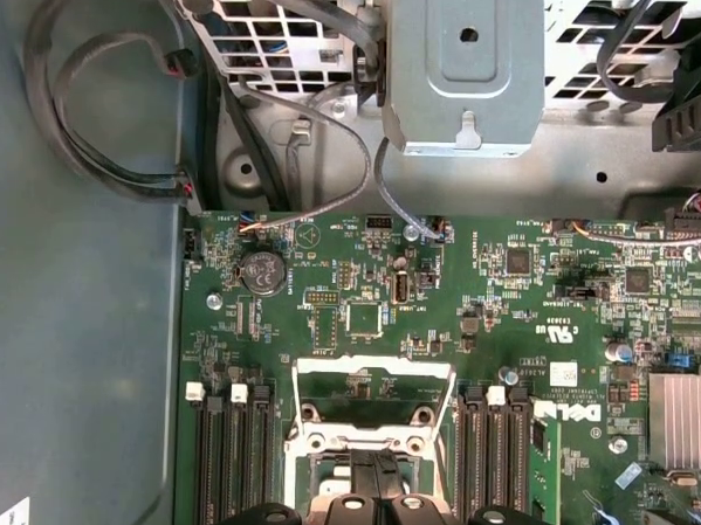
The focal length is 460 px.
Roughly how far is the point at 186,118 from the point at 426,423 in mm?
187

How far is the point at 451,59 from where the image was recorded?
0.479 feet

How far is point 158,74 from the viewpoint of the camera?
0.197 m

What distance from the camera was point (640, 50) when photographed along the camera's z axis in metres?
0.188

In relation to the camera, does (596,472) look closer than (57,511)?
No

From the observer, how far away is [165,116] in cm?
20.5

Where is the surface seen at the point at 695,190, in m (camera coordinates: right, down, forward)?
(0.179, -0.038, 0.241)

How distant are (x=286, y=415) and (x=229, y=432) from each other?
0.027 m

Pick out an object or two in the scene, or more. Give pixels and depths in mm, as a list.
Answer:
- metal drive cage [467, 66]: 146 mm
- cpu cover [373, 367]: 221 mm

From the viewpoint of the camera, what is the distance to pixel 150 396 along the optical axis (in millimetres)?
196

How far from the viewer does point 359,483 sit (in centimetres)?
12.9

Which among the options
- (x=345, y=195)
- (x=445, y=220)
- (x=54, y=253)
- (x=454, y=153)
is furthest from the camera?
(x=445, y=220)

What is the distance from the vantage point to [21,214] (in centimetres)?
11.8

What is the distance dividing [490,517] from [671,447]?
16.2 centimetres

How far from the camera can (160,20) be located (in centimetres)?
19.7

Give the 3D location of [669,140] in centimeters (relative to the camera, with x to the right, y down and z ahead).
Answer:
(12.1, -4.6, 17.6)

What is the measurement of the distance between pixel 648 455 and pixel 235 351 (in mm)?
204

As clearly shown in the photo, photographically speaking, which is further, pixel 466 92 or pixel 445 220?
pixel 445 220
